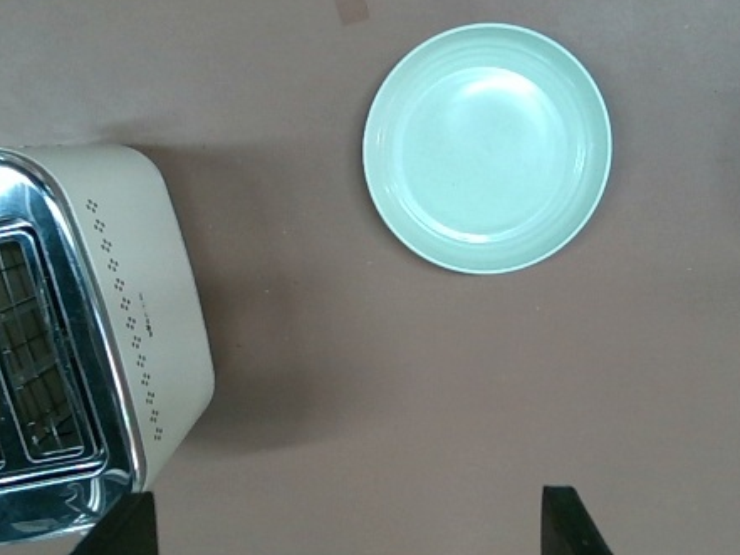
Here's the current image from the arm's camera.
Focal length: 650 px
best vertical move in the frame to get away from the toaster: down
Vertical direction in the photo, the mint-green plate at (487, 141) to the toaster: down.
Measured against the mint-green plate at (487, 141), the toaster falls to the left in the image.
